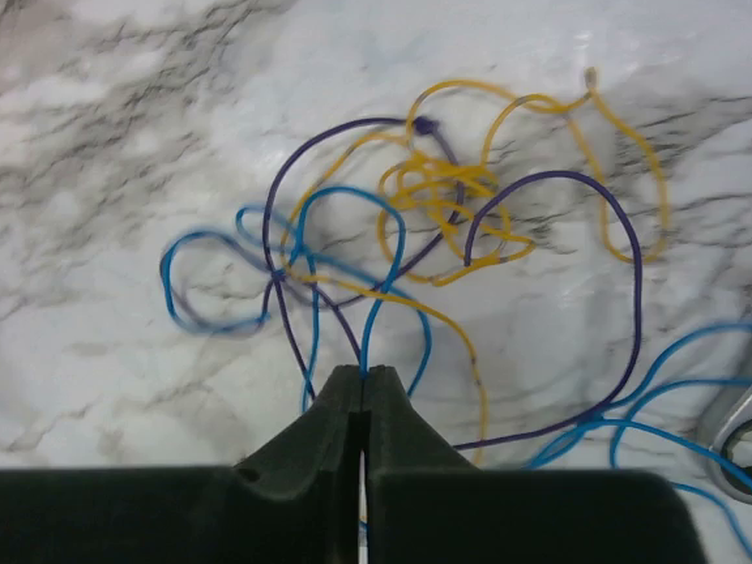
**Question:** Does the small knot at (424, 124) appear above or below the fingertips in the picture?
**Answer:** above

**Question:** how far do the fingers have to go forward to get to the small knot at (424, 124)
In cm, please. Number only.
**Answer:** 6.0

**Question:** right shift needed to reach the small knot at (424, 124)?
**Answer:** yep

